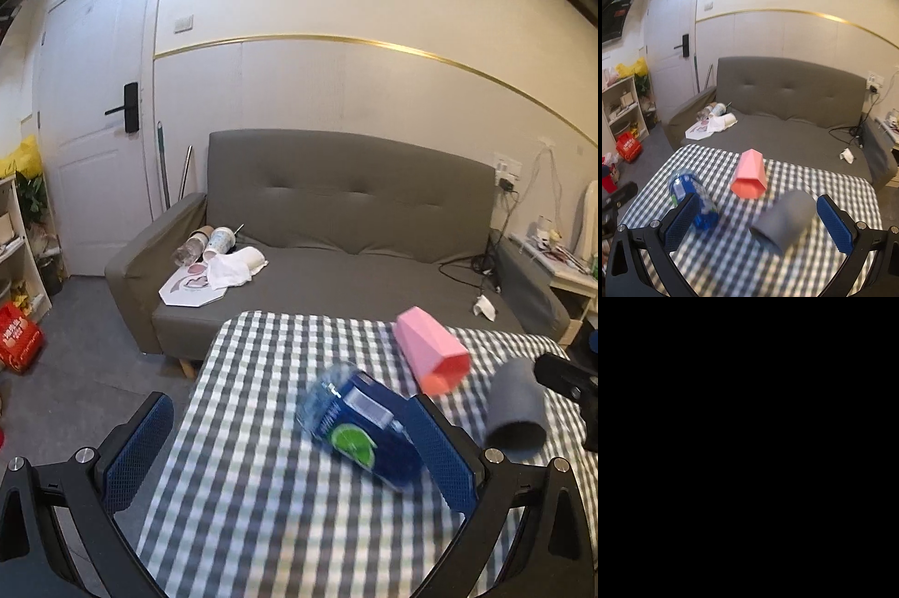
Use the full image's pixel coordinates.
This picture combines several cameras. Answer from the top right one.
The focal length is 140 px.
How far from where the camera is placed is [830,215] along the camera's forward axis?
76 millimetres

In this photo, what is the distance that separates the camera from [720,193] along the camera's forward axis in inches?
11.19

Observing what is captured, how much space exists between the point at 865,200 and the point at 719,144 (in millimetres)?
709

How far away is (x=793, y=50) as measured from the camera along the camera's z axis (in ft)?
2.686

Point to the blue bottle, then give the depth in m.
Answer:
[689,186], 0.218 m

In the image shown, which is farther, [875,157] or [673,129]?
[673,129]

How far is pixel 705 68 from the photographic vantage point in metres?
1.111

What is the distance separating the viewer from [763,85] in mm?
949

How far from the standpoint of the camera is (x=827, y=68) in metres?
0.751

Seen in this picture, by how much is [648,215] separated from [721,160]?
23.3 centimetres

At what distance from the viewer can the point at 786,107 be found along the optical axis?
96.1 cm

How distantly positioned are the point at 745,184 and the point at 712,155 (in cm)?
15.1

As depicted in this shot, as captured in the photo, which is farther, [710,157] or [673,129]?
[673,129]

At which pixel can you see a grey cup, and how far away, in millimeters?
[785,217], 174 millimeters

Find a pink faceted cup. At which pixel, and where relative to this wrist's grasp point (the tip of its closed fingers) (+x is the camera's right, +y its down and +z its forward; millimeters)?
(750,176), offset (-9, 8, 115)

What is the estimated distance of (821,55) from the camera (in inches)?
30.25

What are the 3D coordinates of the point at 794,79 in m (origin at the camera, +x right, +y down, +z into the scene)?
(0.296, -0.484, 0.861)

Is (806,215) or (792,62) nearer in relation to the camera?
(806,215)

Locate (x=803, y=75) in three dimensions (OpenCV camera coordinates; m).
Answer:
(0.356, -0.507, 0.828)

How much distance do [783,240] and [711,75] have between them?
1.322m

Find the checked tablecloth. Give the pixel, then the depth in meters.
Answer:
(839, 182), 0.287 meters

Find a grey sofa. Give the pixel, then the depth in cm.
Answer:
(782, 114), 99.3 cm
